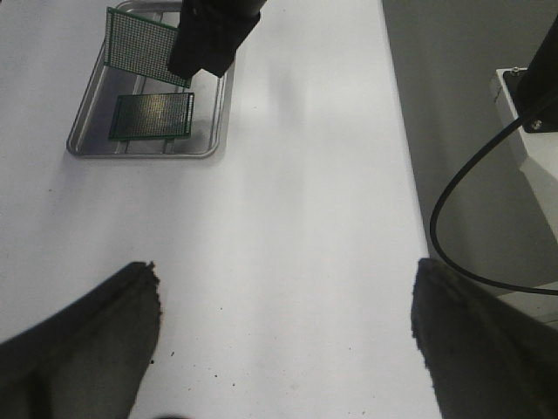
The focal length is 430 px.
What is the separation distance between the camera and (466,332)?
0.271ft

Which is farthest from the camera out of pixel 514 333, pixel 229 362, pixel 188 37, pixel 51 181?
pixel 51 181

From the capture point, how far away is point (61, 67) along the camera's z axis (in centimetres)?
48.4

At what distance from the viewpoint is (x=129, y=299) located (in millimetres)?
93

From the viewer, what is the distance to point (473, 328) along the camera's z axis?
0.08 metres

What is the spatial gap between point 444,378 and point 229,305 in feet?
0.84

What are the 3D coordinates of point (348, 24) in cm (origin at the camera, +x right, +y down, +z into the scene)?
(8.1, -19.6, 50.7)

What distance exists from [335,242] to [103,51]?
1.117 feet

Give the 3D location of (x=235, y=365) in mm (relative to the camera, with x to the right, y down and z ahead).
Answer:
(-32, 127, 311)

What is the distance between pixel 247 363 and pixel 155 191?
174 mm

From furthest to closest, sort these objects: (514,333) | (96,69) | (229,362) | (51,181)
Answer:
1. (96,69)
2. (51,181)
3. (229,362)
4. (514,333)

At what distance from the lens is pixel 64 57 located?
49.4 centimetres

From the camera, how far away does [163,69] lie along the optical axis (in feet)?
1.37

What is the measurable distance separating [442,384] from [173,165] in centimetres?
34.9

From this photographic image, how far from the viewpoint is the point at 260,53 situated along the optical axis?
1.595 feet

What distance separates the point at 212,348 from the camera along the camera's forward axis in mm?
317

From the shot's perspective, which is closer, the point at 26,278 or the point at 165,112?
the point at 26,278

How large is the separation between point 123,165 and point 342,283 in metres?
0.23

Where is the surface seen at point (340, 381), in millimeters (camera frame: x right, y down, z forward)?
(43, 134, 303)

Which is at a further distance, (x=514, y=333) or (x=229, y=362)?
(x=229, y=362)

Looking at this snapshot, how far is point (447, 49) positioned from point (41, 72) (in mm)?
1417

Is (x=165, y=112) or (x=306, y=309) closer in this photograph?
(x=306, y=309)

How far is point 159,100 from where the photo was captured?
0.45 meters
